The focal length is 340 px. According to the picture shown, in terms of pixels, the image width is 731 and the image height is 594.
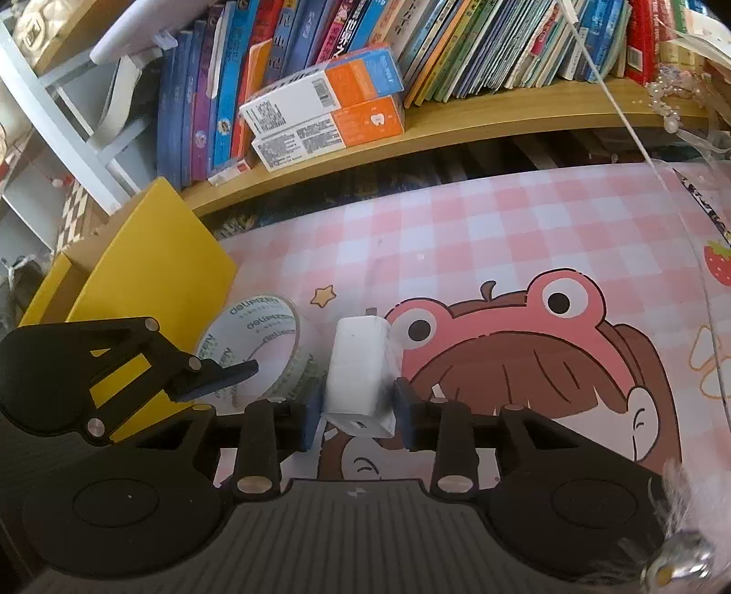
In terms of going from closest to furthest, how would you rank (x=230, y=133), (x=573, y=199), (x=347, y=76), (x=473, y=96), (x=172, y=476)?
(x=172, y=476) → (x=573, y=199) → (x=347, y=76) → (x=473, y=96) → (x=230, y=133)

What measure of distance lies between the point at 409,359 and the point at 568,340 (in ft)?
0.308

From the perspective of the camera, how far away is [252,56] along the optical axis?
10.60 inches

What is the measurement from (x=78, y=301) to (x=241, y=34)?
0.967 feet

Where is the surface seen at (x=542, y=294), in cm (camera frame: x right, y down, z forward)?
(11.4, -0.7, 18.5)

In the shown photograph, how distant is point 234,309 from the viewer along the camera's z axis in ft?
0.716

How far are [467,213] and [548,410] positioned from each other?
6.31 inches

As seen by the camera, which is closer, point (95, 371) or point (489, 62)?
point (95, 371)

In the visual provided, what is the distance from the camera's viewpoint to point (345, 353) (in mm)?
148

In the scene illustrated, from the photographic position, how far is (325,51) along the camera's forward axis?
0.867ft

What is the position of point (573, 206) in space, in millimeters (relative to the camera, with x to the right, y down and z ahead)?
(165, -74, 211)

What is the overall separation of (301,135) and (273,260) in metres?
0.123

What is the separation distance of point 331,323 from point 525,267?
137 millimetres

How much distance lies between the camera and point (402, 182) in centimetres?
41.2

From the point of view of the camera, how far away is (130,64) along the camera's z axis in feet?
0.763

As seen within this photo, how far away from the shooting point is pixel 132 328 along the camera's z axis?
128mm

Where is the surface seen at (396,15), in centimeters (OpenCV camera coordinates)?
(3.8, -26.5, 22.6)

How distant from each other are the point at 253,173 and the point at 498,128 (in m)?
0.259

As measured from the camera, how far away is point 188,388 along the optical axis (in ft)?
0.450

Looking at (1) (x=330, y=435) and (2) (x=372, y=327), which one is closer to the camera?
(2) (x=372, y=327)

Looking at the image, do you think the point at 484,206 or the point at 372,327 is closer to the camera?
the point at 372,327

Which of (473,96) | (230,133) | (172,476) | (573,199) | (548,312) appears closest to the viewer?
(172,476)

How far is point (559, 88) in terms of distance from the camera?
24.5cm
